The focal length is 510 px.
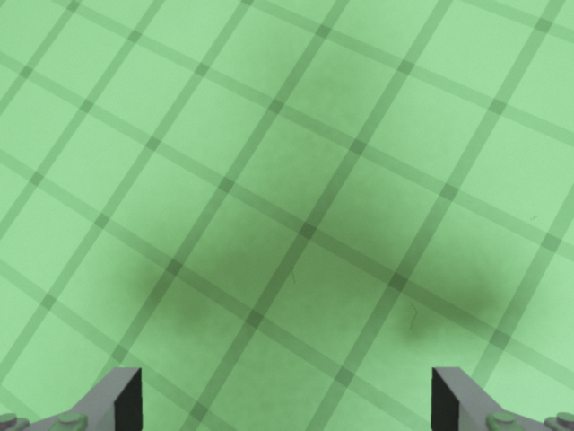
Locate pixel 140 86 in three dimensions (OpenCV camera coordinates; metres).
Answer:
(-0.077, -0.067, 0.265)

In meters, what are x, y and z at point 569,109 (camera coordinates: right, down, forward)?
(0.124, -0.046, 0.223)

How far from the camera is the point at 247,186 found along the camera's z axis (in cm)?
24.1

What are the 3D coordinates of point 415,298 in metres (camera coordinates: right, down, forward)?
(0.054, 0.035, 0.215)

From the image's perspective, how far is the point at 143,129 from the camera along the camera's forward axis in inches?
10.17

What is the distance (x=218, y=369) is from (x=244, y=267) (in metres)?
0.05

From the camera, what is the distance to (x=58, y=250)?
0.25m

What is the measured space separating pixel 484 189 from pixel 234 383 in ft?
0.45

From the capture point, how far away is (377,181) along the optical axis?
23.0cm

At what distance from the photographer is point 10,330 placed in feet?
0.80

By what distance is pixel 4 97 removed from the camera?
27.9cm

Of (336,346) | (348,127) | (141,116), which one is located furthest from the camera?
(141,116)

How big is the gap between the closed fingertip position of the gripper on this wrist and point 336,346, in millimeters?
60

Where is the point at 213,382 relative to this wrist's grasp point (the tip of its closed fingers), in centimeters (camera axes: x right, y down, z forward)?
(-3.2, 1.5, 6.1)

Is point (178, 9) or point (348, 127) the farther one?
point (178, 9)

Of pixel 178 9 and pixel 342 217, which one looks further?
pixel 178 9

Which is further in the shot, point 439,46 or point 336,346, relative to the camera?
point 439,46

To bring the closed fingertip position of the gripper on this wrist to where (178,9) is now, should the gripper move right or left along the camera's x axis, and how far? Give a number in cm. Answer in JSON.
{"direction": "left", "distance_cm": 5.8}

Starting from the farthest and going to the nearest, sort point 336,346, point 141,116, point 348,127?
point 141,116
point 348,127
point 336,346

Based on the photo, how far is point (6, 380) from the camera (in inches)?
9.36

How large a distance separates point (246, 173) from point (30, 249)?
0.11 meters

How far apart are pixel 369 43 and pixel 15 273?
20.8 cm

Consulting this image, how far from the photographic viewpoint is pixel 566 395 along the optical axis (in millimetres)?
196

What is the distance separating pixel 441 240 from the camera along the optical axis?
0.22 meters

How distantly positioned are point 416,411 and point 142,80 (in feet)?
0.68

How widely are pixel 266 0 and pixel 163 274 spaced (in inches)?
5.89
